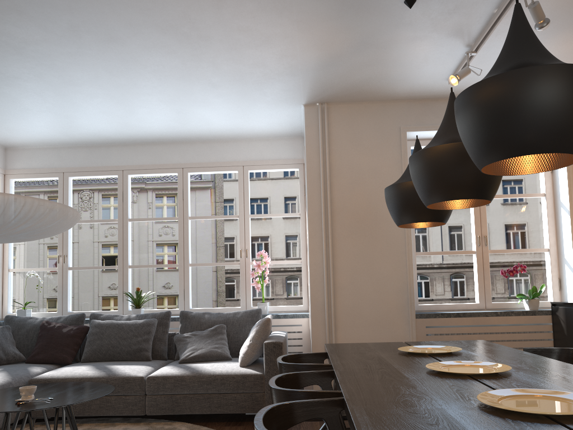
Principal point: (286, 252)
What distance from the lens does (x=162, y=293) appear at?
2380 inches

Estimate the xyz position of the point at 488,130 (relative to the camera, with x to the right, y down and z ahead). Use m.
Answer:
(0.58, -0.35, 1.43)

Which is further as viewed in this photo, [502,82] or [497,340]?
[497,340]

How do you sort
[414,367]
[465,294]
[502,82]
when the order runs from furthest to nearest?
[465,294], [414,367], [502,82]

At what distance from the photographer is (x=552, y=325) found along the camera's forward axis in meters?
4.39

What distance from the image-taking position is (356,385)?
1905 millimetres

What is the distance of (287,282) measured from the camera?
5926 centimetres

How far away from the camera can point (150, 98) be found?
4398 millimetres

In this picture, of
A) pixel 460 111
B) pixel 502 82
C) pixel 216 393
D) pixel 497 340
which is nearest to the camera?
pixel 502 82

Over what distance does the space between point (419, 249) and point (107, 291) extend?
123 feet

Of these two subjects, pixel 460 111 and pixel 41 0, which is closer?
pixel 460 111

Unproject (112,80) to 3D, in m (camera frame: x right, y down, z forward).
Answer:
(-1.41, -1.39, 4.01)

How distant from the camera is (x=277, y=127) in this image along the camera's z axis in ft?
17.3

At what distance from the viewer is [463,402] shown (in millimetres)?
1572

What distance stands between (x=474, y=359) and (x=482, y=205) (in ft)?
2.61

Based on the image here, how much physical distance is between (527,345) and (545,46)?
247 cm

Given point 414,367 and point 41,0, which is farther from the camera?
point 41,0

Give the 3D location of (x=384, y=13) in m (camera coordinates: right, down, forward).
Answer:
(0.62, -1.52, 3.15)

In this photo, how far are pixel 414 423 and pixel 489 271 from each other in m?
3.71

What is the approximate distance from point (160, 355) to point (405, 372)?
312 centimetres

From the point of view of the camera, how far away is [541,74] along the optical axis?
133cm

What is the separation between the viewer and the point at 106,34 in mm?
3311

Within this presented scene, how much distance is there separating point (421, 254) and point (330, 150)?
1313mm
